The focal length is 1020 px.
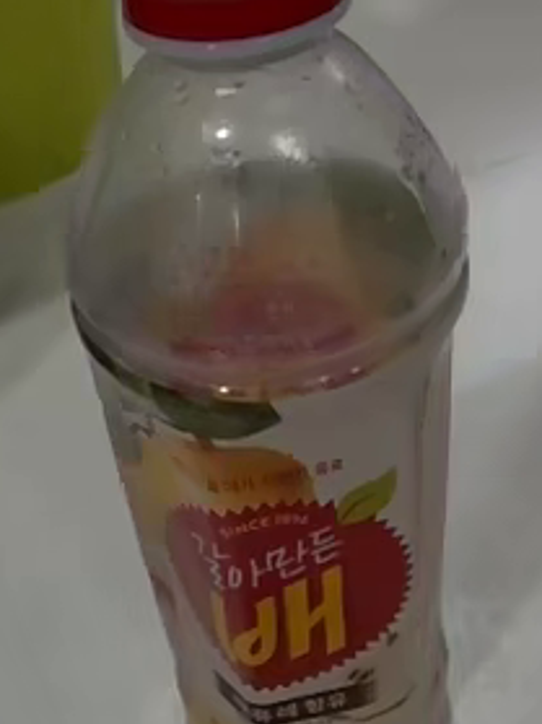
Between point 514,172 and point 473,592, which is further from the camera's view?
point 514,172

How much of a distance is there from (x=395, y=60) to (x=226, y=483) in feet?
1.35

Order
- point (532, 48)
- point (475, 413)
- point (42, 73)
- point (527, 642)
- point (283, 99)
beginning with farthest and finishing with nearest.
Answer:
point (532, 48), point (42, 73), point (475, 413), point (527, 642), point (283, 99)

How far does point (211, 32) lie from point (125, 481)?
8.7 cm

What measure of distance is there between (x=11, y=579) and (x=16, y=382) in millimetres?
91

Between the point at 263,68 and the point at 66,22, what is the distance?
32.7cm

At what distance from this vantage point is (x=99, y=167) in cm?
15.6

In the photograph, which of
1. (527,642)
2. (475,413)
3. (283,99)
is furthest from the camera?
(475,413)

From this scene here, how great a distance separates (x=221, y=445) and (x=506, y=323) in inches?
9.12

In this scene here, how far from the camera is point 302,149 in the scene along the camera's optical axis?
14.5 cm

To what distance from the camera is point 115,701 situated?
0.27 m

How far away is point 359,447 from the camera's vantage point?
166mm

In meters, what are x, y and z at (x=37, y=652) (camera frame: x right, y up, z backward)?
(-0.066, -0.083, -0.284)

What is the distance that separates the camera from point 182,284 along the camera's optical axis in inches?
5.86

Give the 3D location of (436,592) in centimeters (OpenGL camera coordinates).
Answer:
(3.5, -4.9, -21.4)

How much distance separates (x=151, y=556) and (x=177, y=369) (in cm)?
6.0

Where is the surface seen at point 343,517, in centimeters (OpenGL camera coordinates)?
(1.3, -2.7, -17.8)

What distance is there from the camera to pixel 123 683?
27.4cm

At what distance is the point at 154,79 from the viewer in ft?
0.48

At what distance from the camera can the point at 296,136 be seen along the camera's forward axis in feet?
0.47

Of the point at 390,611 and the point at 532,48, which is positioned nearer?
the point at 390,611

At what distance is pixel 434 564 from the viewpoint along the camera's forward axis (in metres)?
0.20

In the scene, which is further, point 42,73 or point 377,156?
point 42,73
